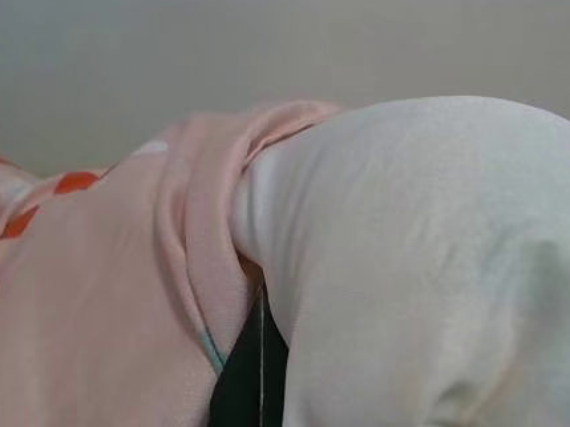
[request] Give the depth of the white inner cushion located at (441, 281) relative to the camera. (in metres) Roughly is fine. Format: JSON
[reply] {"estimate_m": 0.06}
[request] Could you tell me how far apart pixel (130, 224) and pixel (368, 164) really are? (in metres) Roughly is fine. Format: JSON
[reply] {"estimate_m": 0.08}
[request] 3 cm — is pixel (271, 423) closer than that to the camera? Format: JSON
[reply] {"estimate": false}
